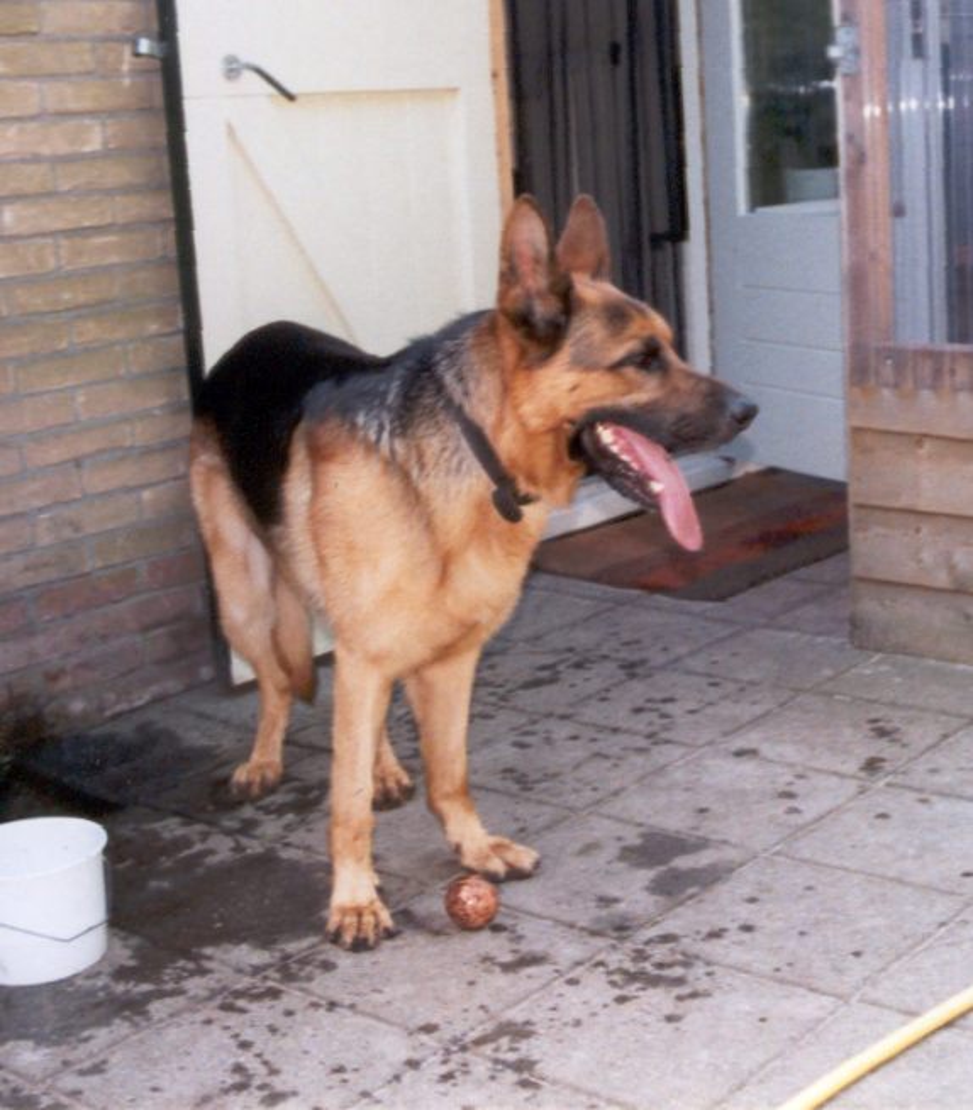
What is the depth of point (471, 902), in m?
3.229
